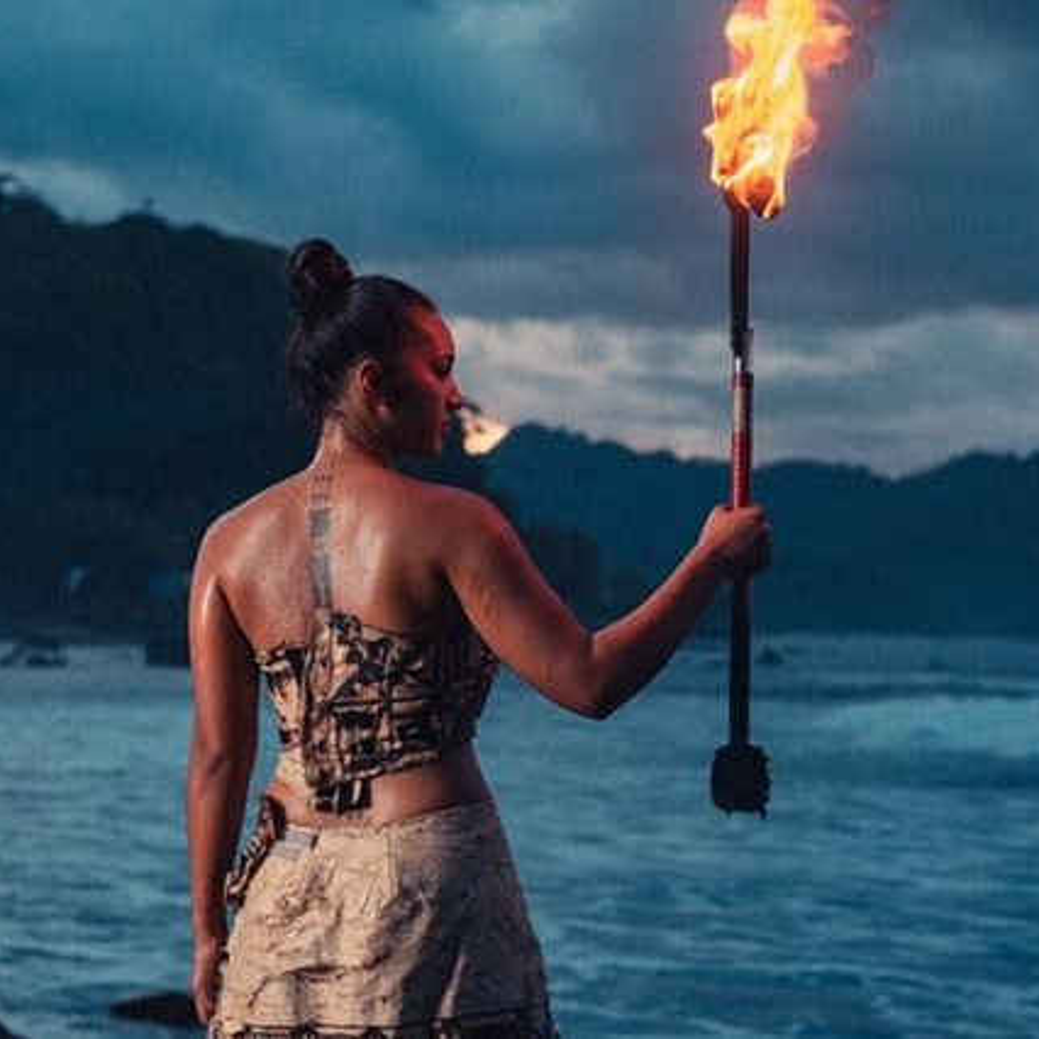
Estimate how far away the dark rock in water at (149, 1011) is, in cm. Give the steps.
Edge pixels: (109, 1008), (197, 1016)
Physical size ≈ 37.6 cm
Apparent size = sqrt((197 - 109)^2 + (1016 - 1008)^2) = 88 px
Focal length ≈ 2550 px
Distance = focal length * physical size / apparent size = 2550 * 37.6 / 88 = 1089.5 cm
